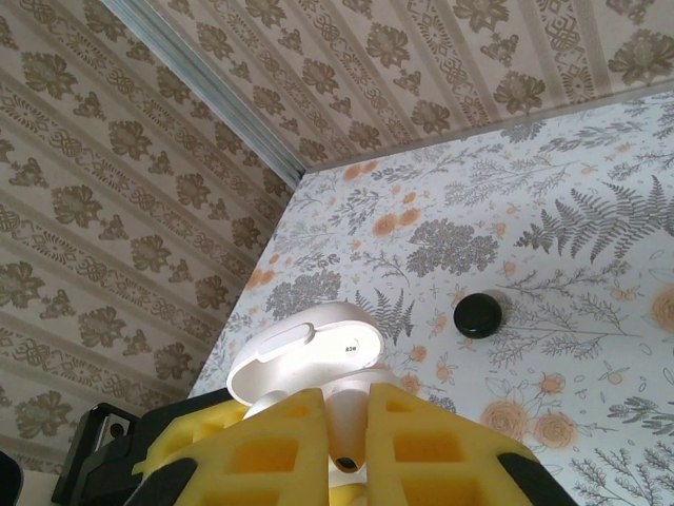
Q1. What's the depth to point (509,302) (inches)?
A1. 16.7

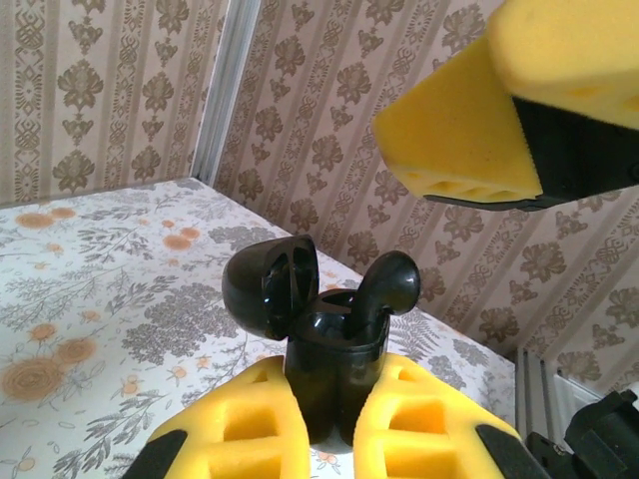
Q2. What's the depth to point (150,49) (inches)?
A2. 24.8

